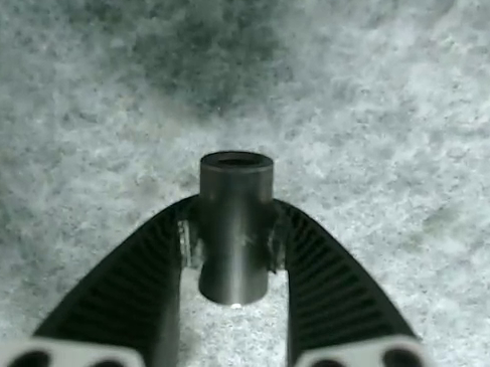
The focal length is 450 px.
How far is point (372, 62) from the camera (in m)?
0.146
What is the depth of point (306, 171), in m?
0.160
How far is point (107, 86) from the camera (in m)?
0.148
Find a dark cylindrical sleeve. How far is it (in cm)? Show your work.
Pixel: (235, 220)
Endpoints: (235, 152), (235, 304)
Size in pixels = 304 - 152 = 152 px
Real size ≈ 3.7 cm
Depth = focal length · real size / size in pixels = 450 · 3.7 / 152 = 11.0 cm
